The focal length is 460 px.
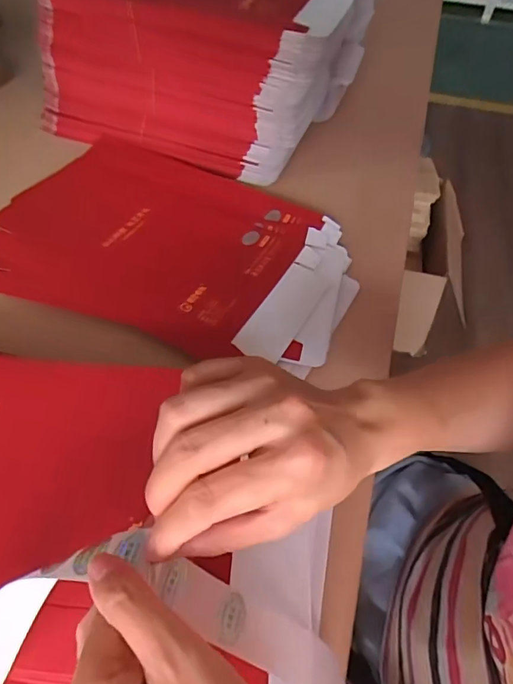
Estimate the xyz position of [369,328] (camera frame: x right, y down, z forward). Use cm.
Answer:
(11.1, -1.4, 45.6)

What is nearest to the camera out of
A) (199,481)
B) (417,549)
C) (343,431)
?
(199,481)

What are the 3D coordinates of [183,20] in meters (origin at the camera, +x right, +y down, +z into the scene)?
(-0.075, -0.330, 0.459)

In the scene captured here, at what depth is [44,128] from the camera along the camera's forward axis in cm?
63.1

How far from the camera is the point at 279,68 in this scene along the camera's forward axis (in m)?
0.473

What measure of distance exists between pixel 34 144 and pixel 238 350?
0.469m

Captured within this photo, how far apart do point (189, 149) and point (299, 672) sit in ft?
1.764

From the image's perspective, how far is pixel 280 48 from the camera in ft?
1.509

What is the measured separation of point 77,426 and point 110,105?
0.451m

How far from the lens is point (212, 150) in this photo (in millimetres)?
565

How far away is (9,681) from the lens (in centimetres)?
23.2

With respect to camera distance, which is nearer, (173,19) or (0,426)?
(0,426)

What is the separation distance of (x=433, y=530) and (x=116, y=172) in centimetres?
52.7

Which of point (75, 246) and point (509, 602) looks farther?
point (75, 246)

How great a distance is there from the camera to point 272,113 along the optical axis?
511 millimetres

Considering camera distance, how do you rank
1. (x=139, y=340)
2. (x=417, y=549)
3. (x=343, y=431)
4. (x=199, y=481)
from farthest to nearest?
1. (x=417, y=549)
2. (x=139, y=340)
3. (x=343, y=431)
4. (x=199, y=481)

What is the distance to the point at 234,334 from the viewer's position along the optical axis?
41.8 cm

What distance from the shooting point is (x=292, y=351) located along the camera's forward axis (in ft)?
1.361

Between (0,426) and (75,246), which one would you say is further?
(75,246)

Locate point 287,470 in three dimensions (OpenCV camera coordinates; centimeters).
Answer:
(1.2, 5.1, 18.6)

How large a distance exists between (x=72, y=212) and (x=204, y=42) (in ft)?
0.756

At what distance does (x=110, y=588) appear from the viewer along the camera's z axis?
0.183m

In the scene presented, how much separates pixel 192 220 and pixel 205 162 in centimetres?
11.6
